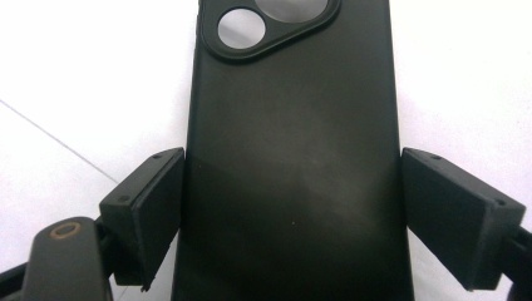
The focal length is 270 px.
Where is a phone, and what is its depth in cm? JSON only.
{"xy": [292, 235], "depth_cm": 7.8}
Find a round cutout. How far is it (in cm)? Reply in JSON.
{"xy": [241, 25], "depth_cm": 12.4}
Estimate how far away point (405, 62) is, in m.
0.129
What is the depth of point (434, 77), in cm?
12.7
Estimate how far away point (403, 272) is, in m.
0.079
